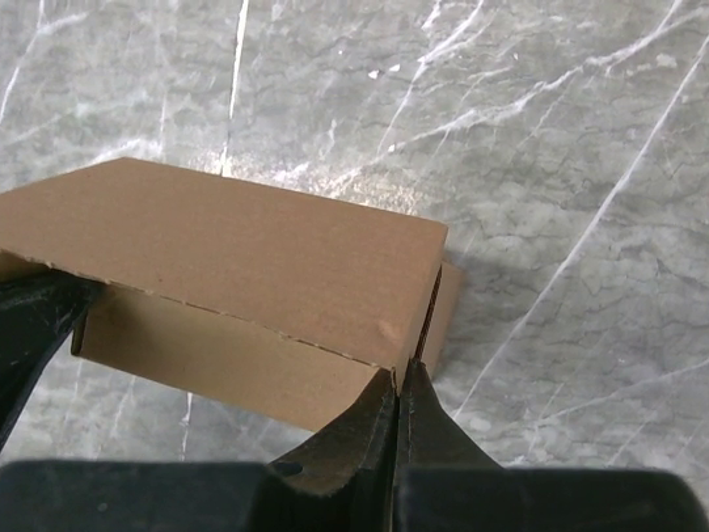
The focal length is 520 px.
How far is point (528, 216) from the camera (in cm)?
24.1
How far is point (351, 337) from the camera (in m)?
0.120
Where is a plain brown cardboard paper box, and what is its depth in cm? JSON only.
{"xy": [257, 298], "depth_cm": 12.4}
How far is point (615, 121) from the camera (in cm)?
23.1
